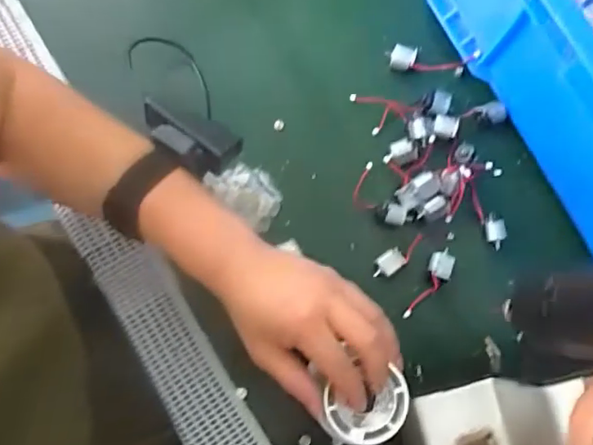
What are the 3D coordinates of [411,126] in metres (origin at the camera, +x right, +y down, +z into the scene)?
(0.098, -0.081, 0.445)

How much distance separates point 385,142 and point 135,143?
208mm

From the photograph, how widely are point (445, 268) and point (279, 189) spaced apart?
152mm

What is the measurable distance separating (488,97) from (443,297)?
0.19 meters

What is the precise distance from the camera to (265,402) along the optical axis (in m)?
0.41

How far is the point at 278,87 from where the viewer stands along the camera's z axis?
47.3cm

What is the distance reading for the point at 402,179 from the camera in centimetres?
44.3

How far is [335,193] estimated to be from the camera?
0.45 meters

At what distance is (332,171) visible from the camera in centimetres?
45.0

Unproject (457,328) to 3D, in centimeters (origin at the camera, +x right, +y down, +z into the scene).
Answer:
(13.4, 8.8, 43.6)

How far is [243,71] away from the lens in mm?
484

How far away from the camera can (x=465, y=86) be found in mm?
475

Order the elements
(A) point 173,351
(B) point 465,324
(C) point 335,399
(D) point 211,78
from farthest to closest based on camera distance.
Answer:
(D) point 211,78, (B) point 465,324, (A) point 173,351, (C) point 335,399

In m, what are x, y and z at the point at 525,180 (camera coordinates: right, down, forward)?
(0.198, -0.036, 0.451)

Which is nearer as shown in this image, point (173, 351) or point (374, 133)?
point (173, 351)

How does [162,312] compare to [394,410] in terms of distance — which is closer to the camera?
[394,410]

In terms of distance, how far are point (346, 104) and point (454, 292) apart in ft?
0.62

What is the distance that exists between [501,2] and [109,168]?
0.39 metres

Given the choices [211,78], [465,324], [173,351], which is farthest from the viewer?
[211,78]

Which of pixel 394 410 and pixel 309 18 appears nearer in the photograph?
pixel 394 410

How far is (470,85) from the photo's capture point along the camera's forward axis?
475mm

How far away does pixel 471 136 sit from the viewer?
46.2 cm

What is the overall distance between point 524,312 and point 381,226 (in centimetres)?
13.6
